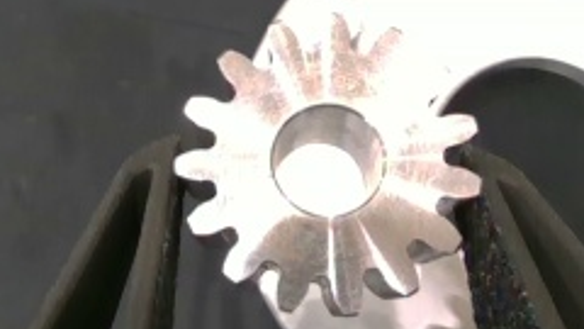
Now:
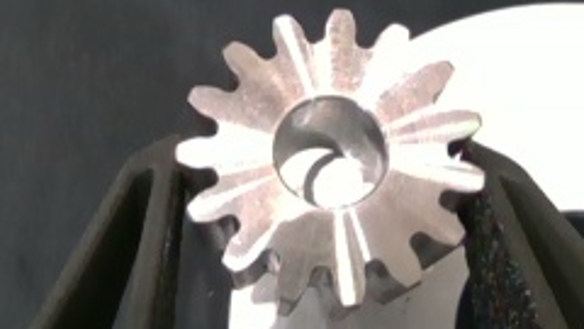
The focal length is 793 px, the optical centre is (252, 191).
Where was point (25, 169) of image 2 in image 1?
[57, 41]
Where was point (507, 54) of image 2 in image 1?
out of view
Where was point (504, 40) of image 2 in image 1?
out of view
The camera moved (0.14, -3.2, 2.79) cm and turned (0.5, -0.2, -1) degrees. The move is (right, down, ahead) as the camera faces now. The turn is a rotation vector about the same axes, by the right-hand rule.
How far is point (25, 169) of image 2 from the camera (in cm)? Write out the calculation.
Match in image 1: (57, 41)
Lens distortion: small
With the camera's turn undone = (57, 41) rotated by (-0.5, 0.2, 1) degrees = (63, 45)
Disparity in y = 45 - 169 = -124 px
Pixels from centre = 45 - 191 = -146 px
Depth = (focal length · move down - pixels from centre · move ahead) / disparity = (793 · (-3.2) - (-146) · 2.79) / (-124) = (-2537.6 - (-407.34)) / (-124) = -2130.26 / (-124) = 17.2 cm
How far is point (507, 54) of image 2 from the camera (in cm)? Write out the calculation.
Match in image 1: out of view, so can't triangulate
Depth by eye ≈ 16.3 cm
